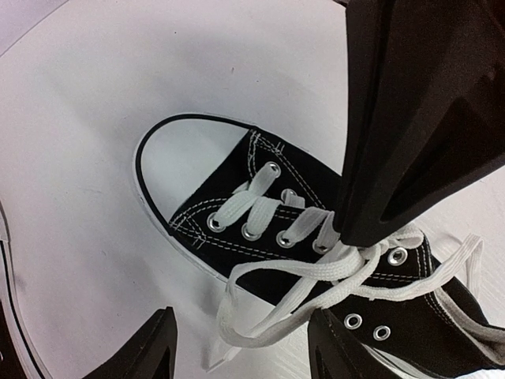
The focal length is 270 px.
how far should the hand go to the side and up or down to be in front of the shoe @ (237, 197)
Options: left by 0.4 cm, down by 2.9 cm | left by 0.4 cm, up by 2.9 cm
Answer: left by 0.4 cm, up by 2.9 cm
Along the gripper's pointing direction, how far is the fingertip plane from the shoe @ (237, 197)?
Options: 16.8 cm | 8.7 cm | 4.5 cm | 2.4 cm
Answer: 4.5 cm
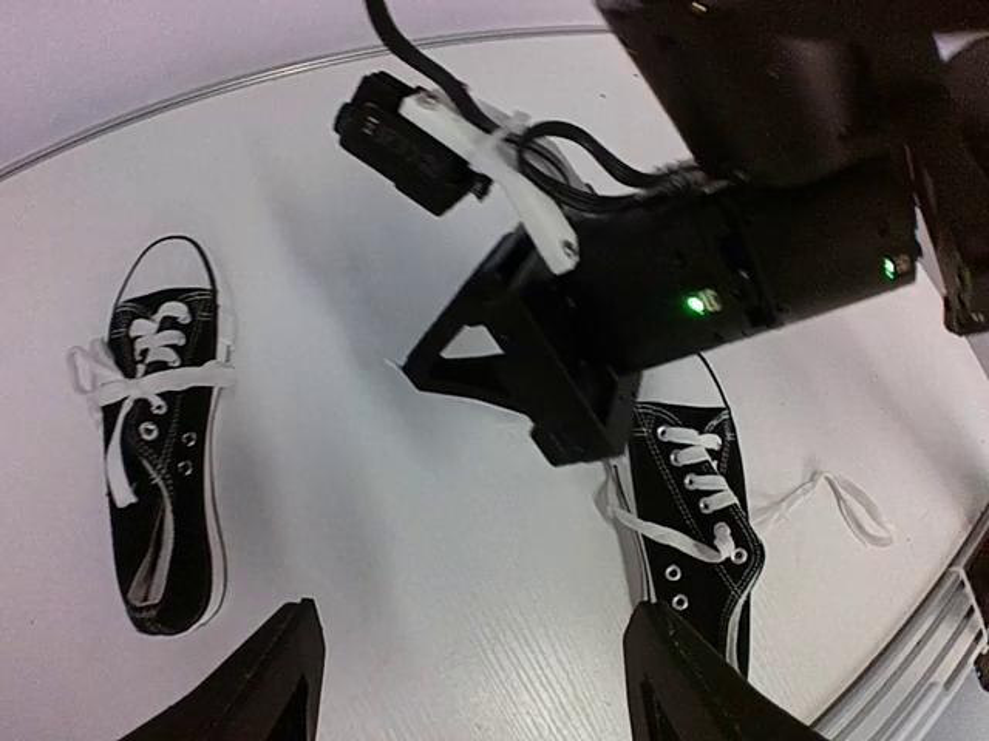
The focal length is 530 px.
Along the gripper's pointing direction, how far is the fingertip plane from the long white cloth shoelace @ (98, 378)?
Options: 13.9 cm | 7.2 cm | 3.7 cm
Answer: 13.9 cm
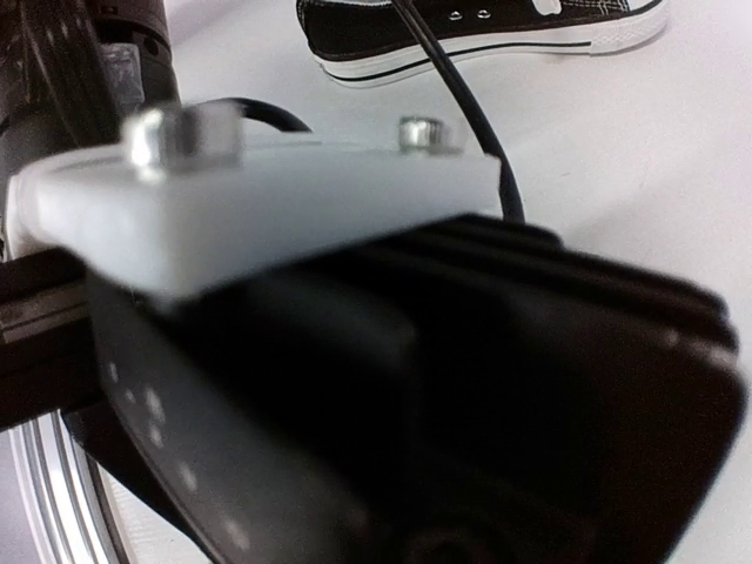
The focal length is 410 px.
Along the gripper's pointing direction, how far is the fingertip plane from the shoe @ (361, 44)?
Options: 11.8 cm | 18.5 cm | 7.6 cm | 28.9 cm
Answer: 18.5 cm
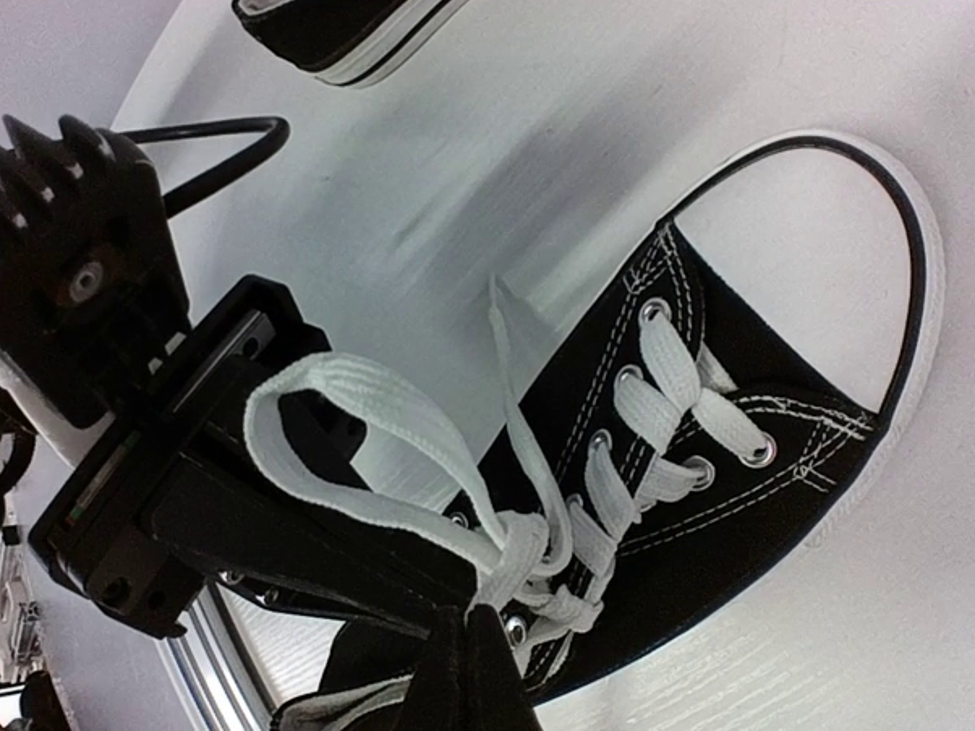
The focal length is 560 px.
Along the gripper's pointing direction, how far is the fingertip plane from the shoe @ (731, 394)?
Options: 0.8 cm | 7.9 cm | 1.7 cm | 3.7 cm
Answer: 3.7 cm
